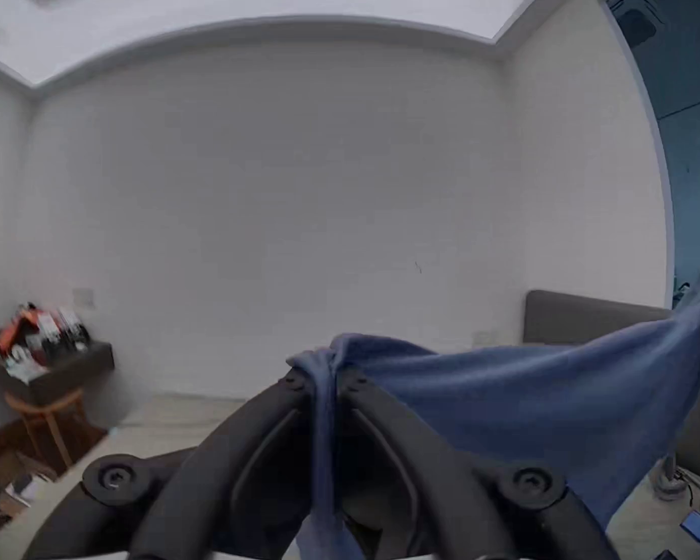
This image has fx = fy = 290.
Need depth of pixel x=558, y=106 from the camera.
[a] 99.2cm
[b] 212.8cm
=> a
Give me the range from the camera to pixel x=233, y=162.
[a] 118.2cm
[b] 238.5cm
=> a
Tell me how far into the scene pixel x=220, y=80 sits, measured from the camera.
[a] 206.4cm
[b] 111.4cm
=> b
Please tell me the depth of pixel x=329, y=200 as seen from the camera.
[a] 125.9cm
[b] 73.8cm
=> a
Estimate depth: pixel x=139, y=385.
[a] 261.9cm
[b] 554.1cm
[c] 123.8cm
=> c
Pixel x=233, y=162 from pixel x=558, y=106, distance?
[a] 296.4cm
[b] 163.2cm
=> b
